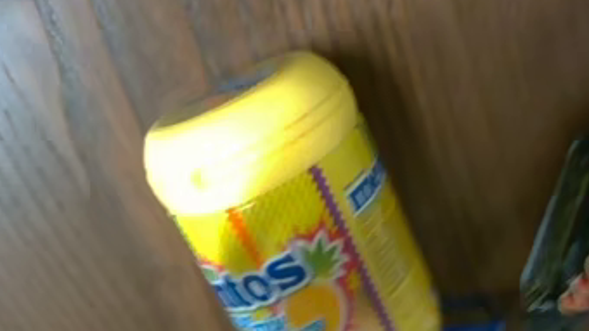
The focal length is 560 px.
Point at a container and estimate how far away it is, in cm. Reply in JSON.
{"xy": [267, 179], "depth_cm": 12.8}
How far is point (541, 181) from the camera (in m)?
0.200
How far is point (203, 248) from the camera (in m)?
0.141
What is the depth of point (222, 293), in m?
0.149
